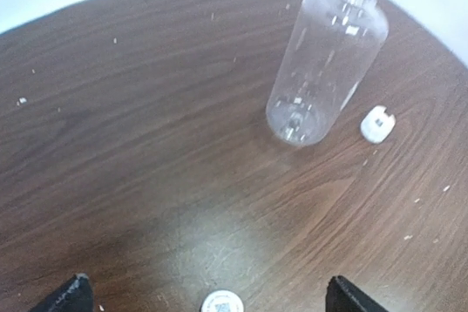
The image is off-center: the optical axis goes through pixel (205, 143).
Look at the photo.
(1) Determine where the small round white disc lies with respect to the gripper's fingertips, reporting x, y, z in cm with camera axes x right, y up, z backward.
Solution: [1.0, -6.2, -9.5]
